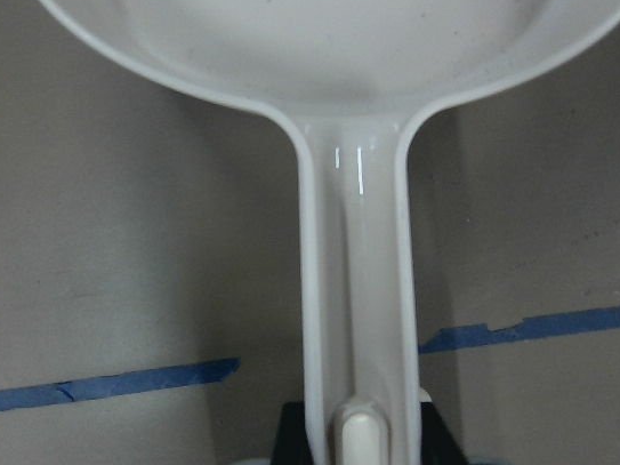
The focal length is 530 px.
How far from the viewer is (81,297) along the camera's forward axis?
9.26 inches

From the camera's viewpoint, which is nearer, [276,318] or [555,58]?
[555,58]

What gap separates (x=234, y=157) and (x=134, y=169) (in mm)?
43

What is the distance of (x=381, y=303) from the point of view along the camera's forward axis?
161 mm

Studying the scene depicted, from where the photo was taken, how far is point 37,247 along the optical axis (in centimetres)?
23.3

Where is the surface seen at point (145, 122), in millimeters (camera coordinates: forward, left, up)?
(226, 69, 46)

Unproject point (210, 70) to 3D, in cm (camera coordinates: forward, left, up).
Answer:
(21.6, 4.0, 6.5)

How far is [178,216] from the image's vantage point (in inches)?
9.05

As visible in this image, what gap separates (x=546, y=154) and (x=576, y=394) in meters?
0.11

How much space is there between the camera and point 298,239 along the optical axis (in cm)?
23.0

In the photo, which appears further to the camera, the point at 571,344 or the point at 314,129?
the point at 571,344

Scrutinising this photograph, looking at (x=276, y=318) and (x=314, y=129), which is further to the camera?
(x=276, y=318)

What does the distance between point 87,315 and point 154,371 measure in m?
0.04

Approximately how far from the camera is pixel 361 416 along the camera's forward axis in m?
0.15

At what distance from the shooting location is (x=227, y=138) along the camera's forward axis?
225 millimetres

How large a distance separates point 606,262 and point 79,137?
233 millimetres

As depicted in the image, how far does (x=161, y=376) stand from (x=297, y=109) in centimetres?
13.2

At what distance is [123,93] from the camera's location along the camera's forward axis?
8.84 inches

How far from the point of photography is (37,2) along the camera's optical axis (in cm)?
22.1

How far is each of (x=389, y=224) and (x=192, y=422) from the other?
0.465 ft

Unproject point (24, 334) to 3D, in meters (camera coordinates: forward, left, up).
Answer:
(0.238, 0.128, -0.046)
